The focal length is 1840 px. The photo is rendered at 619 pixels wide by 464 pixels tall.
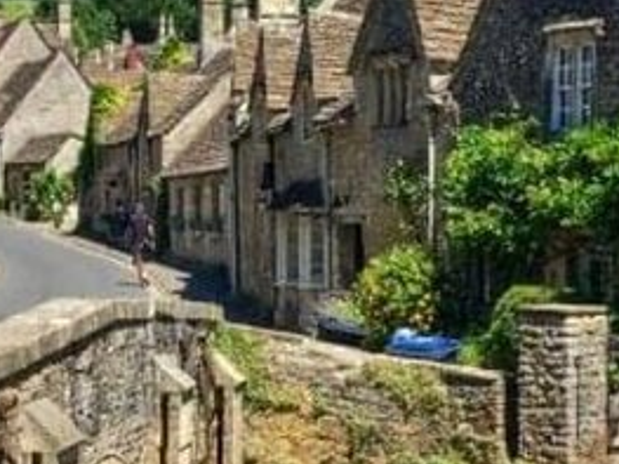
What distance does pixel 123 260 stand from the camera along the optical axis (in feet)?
200

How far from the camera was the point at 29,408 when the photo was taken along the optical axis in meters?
16.4

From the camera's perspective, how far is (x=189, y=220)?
60.7 metres

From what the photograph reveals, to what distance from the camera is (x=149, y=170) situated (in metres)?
66.9

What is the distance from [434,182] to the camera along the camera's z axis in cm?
3429

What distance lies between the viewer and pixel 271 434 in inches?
1052

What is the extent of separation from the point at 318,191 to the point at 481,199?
32.0ft

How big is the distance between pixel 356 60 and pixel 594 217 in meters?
9.98

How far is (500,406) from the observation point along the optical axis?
25268 mm

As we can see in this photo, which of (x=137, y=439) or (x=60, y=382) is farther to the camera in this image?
(x=137, y=439)

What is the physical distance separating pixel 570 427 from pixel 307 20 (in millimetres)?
19283

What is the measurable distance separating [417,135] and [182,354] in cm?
1233

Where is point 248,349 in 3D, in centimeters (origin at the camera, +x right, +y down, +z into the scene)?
(-89, 170, 2687)

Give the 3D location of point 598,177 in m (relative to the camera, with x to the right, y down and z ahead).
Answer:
(4.50, -0.86, 29.36)

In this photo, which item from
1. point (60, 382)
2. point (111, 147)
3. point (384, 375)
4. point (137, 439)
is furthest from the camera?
point (111, 147)

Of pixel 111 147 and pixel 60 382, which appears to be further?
pixel 111 147

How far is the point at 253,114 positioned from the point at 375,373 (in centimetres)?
2170

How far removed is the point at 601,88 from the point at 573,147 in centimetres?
159

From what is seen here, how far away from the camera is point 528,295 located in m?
29.5

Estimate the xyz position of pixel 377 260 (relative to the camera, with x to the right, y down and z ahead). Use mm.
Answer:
(1243, 514, 34265)

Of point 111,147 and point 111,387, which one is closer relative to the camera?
point 111,387

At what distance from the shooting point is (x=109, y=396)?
2004 cm

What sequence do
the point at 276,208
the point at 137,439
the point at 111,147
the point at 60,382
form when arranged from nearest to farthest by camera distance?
the point at 60,382, the point at 137,439, the point at 276,208, the point at 111,147
